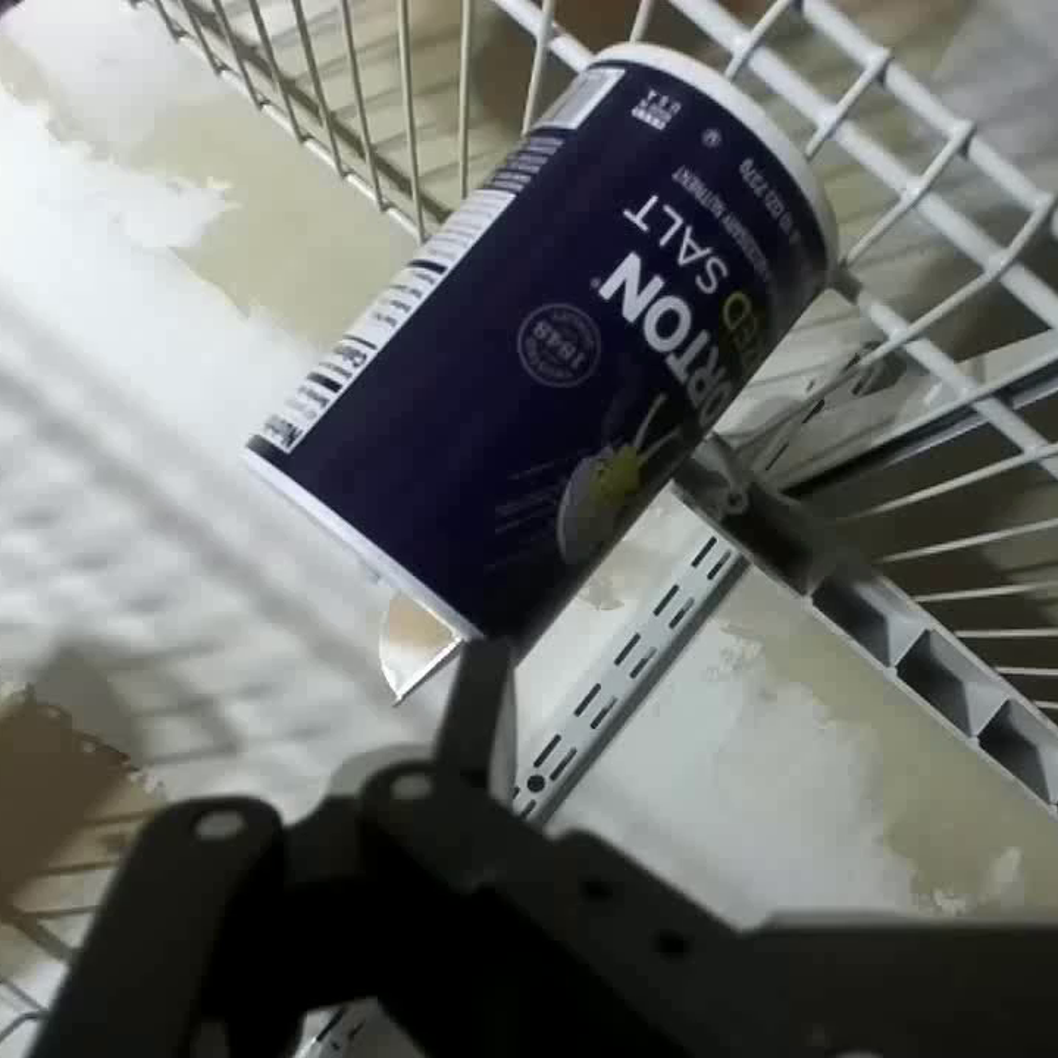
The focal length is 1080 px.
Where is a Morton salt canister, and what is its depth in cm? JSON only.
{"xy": [479, 438], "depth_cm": 23.0}
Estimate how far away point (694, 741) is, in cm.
55.1
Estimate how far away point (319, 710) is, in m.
0.530
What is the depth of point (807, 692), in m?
0.560
